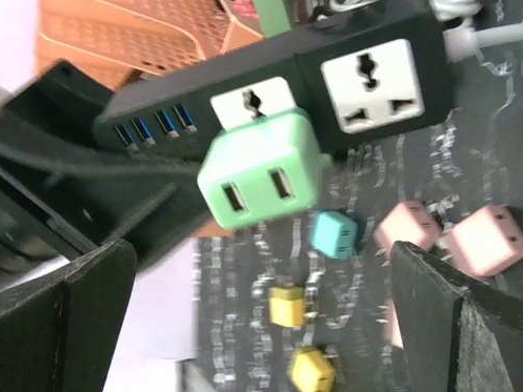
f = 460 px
- Approach-axis distance from fingertips to the strip at (342, 76), please. Give it in cm. A rough figure will do.
- 7 cm
- hand lined up w/ the strip at (342, 76) to within 1 cm? Reply YES or NO.
- NO
